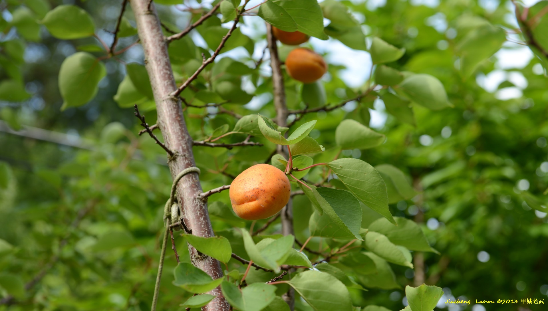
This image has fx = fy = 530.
So is the thin twig near (150, 131) further from the camera than 200mm, would you say? Reply YES or NO.
YES
how much further is the green leaf near (403, 234) than the ripe orange apricot near (260, 192) from the cam
117mm
Estimate the camera's range to pixel (177, 193).
404mm
Pixel (245, 204) is it farther from camera than pixel (407, 82)? Reply YES or NO.
NO
